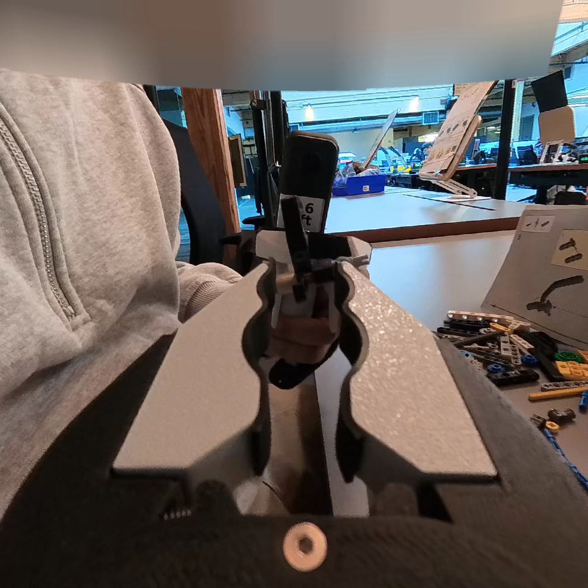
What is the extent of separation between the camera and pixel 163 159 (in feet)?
1.053

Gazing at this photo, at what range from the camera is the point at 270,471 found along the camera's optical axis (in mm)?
242

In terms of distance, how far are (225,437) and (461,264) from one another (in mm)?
665

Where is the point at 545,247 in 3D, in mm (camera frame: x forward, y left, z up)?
(380, -271, 50)

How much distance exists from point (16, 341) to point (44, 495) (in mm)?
104

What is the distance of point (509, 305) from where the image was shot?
1.360 feet

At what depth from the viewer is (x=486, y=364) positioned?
320 millimetres

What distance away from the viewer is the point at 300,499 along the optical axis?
0.717 ft

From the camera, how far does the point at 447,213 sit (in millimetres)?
1081

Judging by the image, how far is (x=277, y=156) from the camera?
935 mm

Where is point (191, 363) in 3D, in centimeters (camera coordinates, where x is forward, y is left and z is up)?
(8.6, 2.4, -1.6)

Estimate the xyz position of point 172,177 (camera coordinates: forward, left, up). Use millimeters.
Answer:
(327, 108, 103)

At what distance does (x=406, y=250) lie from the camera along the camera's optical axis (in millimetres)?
792

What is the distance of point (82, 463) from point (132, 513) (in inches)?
0.58

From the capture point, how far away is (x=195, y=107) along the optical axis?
6.167 ft

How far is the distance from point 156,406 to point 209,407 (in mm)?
11
